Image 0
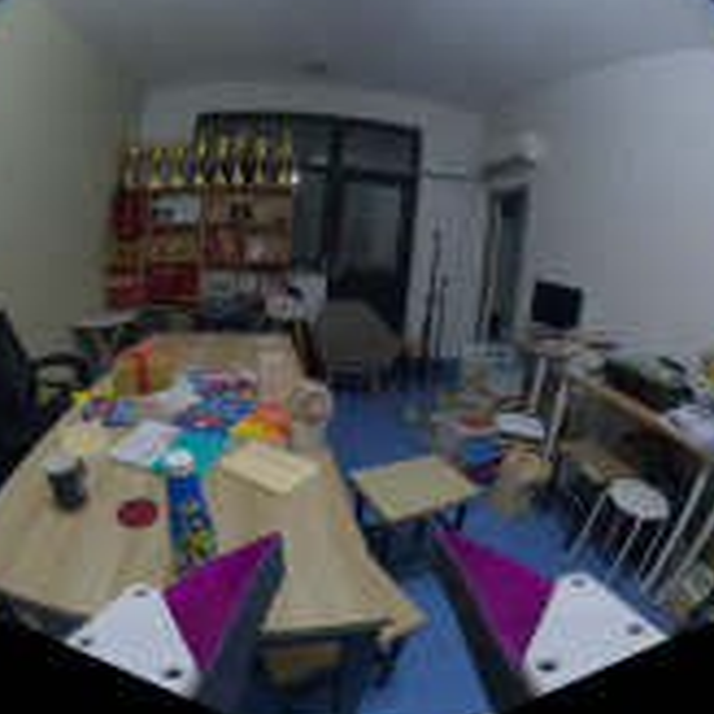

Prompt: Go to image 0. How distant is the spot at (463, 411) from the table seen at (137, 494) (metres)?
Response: Roughly 2.19 m

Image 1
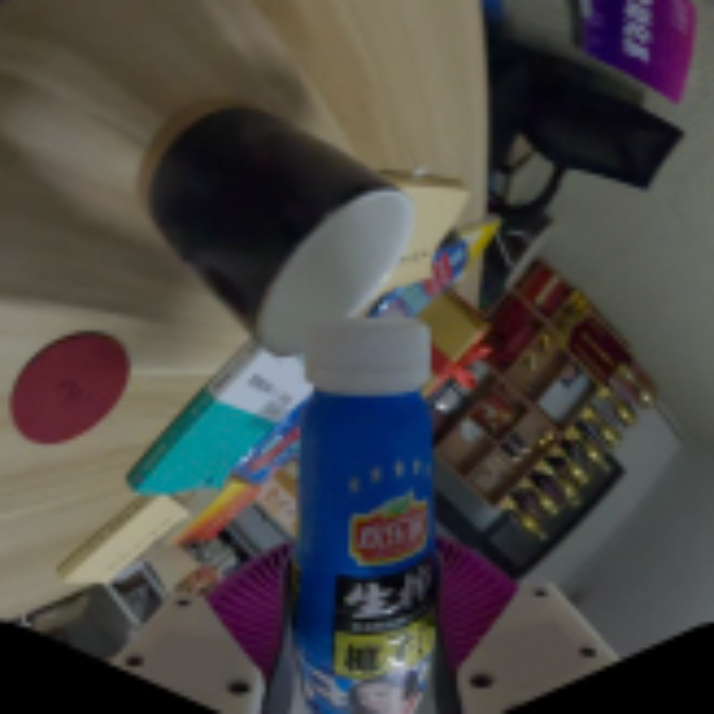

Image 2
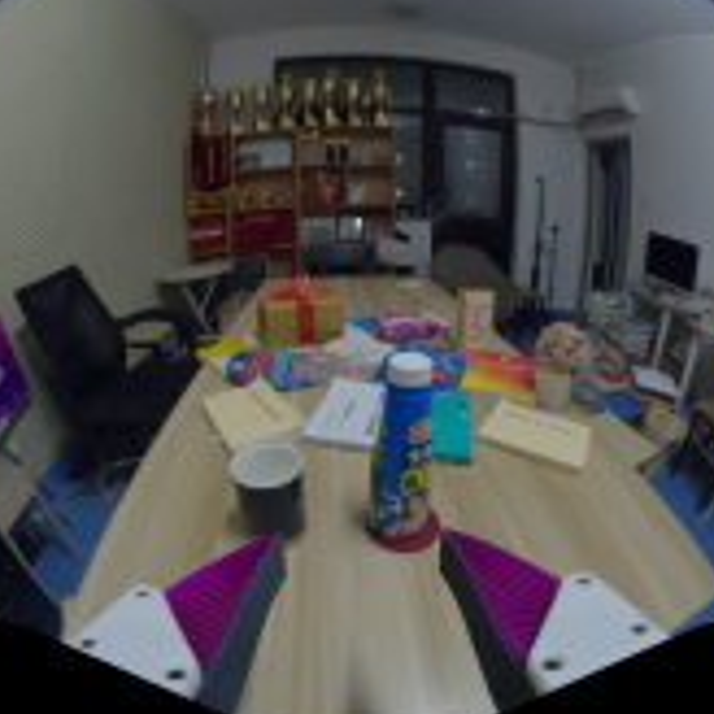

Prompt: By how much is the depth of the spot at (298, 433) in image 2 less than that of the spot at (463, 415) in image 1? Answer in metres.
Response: 2.35 m

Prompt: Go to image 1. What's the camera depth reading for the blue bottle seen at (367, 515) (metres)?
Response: Roughly 0.11 m

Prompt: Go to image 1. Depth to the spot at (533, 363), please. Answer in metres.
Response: Roughly 2.85 m

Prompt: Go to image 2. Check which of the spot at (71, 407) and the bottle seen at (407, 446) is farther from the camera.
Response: The spot at (71, 407)

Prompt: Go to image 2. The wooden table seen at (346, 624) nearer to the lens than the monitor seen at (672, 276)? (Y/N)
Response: Y

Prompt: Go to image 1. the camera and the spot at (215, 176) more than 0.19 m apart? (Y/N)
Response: N

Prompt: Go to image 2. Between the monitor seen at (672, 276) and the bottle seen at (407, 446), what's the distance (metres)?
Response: Roughly 2.84 m

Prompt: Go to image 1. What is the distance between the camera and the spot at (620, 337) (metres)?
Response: Roughly 2.59 m

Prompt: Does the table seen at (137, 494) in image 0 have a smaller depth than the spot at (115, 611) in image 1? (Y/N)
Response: Y

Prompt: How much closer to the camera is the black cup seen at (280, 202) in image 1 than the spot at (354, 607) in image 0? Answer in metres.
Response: 0.34 m

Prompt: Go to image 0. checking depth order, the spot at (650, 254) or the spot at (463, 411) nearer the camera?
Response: The spot at (650, 254)

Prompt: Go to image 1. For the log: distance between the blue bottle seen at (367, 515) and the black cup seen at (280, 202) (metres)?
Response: Roughly 0.10 m

